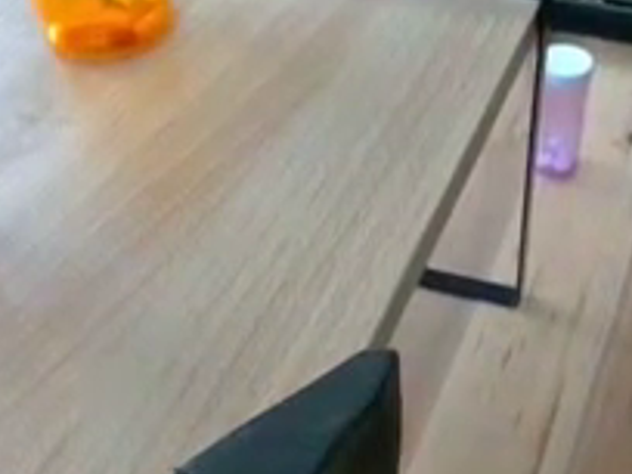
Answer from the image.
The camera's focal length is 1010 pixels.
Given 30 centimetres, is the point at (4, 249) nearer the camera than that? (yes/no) yes
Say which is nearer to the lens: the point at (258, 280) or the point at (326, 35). the point at (258, 280)
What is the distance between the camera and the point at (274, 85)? roughly 30.2 centimetres
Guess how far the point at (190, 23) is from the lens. roughly 33.0 centimetres
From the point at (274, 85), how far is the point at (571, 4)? roughly 32.9 centimetres
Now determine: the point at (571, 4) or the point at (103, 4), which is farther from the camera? the point at (571, 4)
